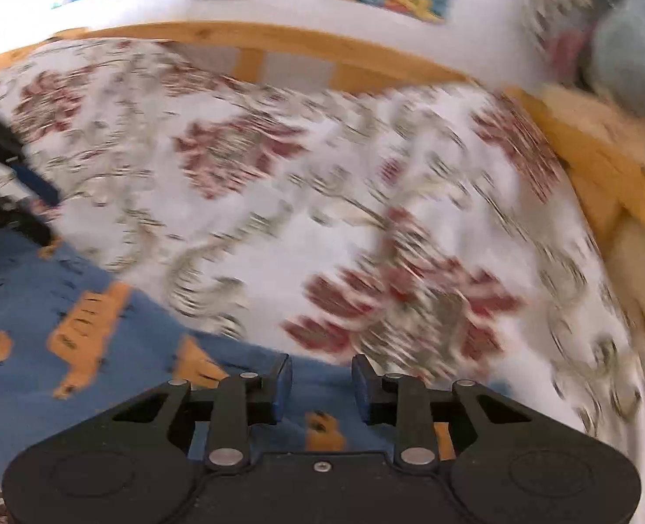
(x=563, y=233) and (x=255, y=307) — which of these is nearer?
(x=255, y=307)

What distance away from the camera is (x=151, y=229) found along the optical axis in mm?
264

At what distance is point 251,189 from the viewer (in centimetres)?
32.3

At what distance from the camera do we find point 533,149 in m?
0.344

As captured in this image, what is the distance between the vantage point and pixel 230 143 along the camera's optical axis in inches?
13.70

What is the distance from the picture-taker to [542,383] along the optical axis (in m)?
0.129

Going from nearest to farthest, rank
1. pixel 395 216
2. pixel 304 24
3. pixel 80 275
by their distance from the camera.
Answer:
pixel 80 275, pixel 395 216, pixel 304 24

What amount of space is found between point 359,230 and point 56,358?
26.2 cm

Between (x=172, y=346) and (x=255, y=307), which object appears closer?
(x=172, y=346)

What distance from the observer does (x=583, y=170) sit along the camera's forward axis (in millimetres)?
323

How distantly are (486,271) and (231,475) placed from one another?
0.227 m

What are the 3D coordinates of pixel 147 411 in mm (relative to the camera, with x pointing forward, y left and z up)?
(70, 46, -38)

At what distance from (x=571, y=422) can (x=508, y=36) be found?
0.692 meters

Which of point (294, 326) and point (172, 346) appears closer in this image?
point (172, 346)

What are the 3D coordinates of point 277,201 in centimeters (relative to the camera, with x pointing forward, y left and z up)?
(30.8, 4.3, 5.8)

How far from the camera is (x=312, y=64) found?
1.745 feet

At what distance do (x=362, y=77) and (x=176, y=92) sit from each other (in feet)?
1.067

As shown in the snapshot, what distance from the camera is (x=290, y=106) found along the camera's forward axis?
0.471 metres

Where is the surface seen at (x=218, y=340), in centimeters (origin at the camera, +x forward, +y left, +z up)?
(18.0, 6.0, -4.5)

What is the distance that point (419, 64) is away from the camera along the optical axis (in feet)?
1.625

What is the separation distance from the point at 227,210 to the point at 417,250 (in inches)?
7.04

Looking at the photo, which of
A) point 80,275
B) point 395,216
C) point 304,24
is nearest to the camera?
point 80,275

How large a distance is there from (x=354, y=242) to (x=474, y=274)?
106mm
